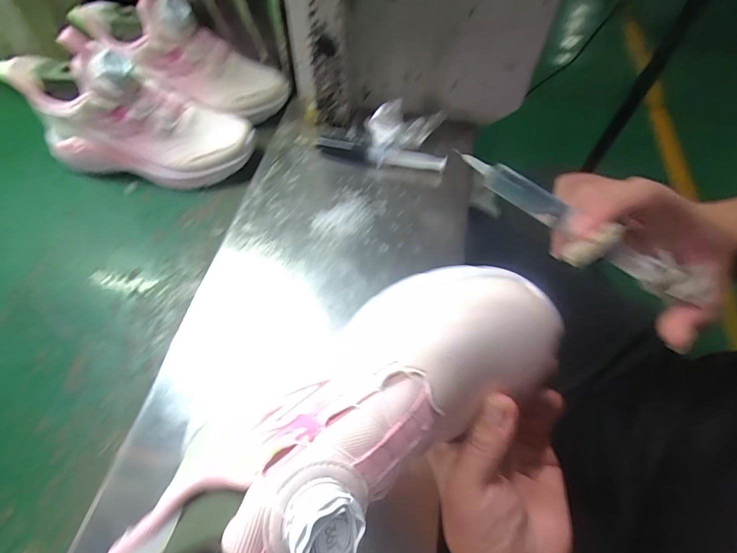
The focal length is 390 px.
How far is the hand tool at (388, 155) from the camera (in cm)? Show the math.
Edge pixels: (315, 145), (444, 168)
True size across the line of sight ≈ 14.8 cm
Size in pixels = √((444 − 315)² + (168 − 145)²) = 131 px
Depth = focal length × true size ÷ size in pixels = 390 × 14.8 ÷ 131 = 44.1 cm
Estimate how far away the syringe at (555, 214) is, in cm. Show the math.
Edge pixels: (463, 159), (713, 291)
True size across the line of sight ≈ 17.1 cm
Size in pixels = √((713 − 463)² + (291 − 159)²) = 283 px
Depth = focal length × true size ÷ size in pixels = 390 × 17.1 ÷ 283 = 23.6 cm
